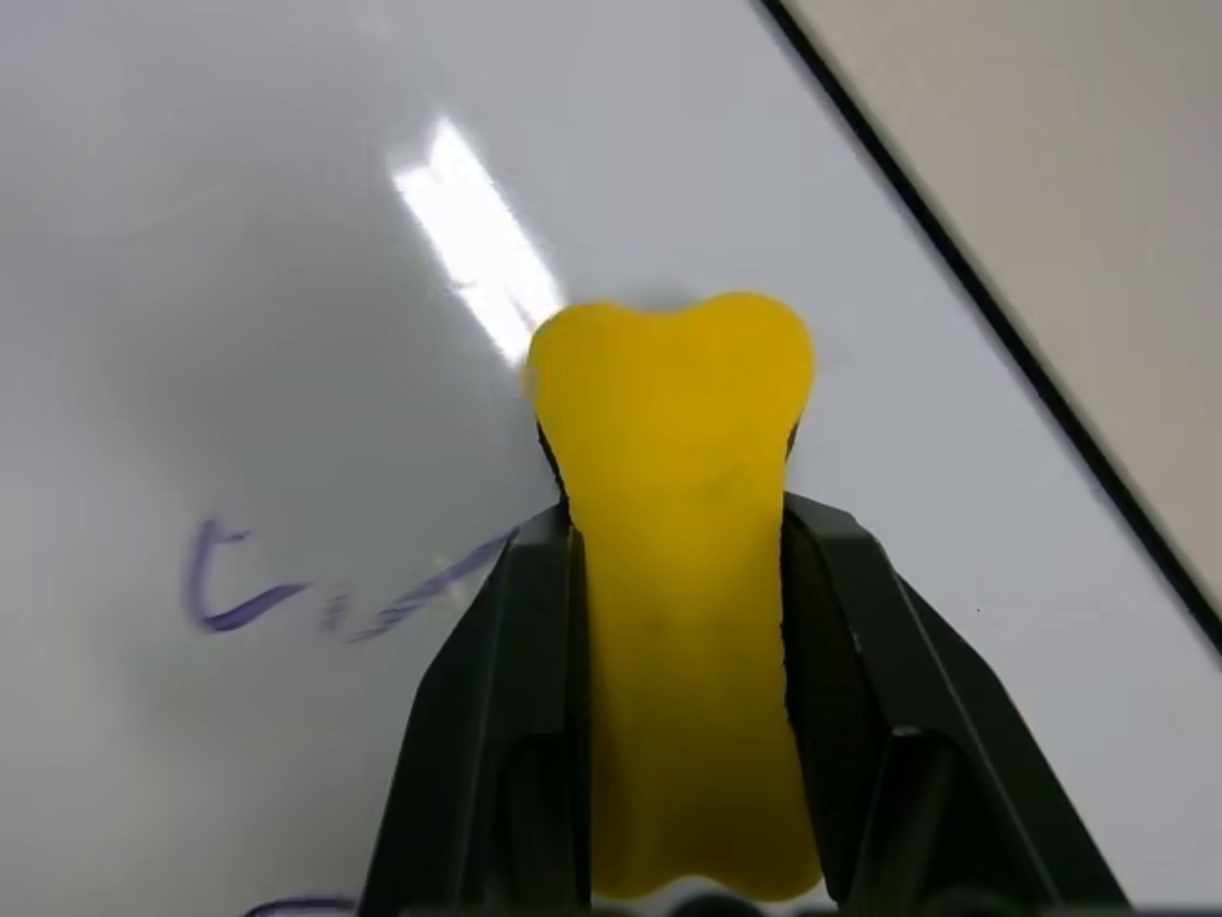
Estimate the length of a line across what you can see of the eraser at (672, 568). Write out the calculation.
Physical span ≈ 6.3 cm
Endpoints: (670, 313), (676, 878)
Span in the image = √((676 − 670)² + (878 − 313)²) = 565 px
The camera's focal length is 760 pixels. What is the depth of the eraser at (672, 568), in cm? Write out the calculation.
Depth = focal length × physical span / span in the image = 760 × 6.3 / 565 = 8.5 cm
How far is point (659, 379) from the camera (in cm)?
8.6
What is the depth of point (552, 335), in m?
0.087
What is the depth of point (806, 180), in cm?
11.1
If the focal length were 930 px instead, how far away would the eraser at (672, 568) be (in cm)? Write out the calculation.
Depth = focal length × physical span / span in the image = 930 × 6.3 / 565 = 10.4 cm
